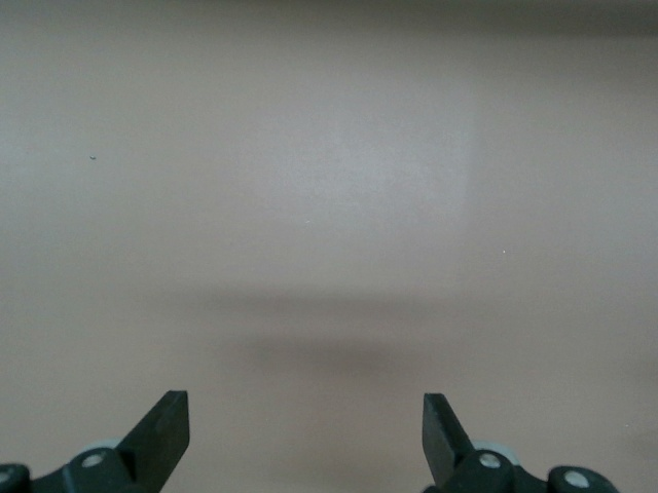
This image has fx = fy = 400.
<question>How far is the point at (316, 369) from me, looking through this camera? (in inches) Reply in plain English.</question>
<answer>22.3 in from the camera.</answer>
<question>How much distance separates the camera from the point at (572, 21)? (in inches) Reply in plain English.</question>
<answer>Roughly 20.4 in from the viewpoint.</answer>
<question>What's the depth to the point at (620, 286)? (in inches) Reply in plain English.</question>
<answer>It's about 21.5 in away.</answer>
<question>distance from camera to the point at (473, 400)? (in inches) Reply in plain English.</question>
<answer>Estimated at 22.2 in.</answer>
